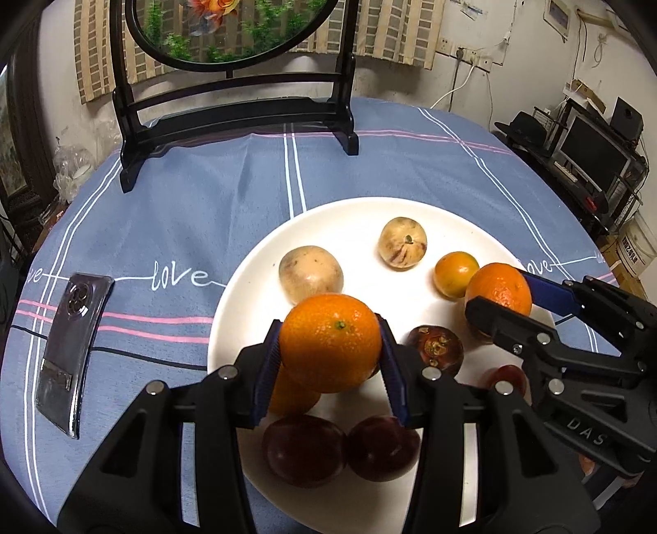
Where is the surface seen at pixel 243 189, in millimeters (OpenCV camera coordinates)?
(-92, -78, 256)

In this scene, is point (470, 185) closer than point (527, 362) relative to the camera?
No

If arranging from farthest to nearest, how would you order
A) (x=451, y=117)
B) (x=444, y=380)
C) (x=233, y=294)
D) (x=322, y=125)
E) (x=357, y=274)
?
(x=451, y=117), (x=322, y=125), (x=357, y=274), (x=233, y=294), (x=444, y=380)

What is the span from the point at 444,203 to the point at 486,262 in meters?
0.104

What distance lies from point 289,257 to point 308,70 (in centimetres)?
94.0

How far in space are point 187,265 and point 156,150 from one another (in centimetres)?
30.0

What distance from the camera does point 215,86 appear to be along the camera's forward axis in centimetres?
26.6

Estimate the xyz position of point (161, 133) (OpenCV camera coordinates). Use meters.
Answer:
(-0.255, -0.194, 0.288)

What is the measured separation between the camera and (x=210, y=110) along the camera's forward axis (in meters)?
0.298

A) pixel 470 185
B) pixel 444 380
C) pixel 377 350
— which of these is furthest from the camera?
pixel 470 185

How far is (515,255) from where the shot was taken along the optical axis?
0.750 ft

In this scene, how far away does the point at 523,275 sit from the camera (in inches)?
4.93

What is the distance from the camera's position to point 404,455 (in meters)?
0.090

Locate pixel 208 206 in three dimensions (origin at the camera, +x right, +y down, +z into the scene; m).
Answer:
(-0.122, -0.055, 0.234)

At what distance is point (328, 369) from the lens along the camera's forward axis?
9.3 cm

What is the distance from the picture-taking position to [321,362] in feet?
0.304

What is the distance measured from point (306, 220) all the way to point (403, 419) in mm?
154

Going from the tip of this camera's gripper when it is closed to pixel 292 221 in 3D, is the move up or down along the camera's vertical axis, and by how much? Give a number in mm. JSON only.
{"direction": "up", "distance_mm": 64}

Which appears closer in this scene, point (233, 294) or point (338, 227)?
point (233, 294)

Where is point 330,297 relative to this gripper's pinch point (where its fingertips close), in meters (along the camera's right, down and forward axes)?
(0.001, -0.019, -0.024)

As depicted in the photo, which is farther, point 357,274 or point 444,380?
point 357,274

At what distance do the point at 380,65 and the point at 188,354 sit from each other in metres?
1.096

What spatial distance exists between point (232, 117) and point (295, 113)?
0.317ft

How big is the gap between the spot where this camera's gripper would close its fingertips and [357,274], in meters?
0.072

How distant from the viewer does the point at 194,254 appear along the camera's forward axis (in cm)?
19.0

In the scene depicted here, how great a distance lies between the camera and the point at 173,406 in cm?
6.1

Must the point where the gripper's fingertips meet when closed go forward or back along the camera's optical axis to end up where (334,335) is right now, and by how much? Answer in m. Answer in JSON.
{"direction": "back", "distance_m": 0.036}
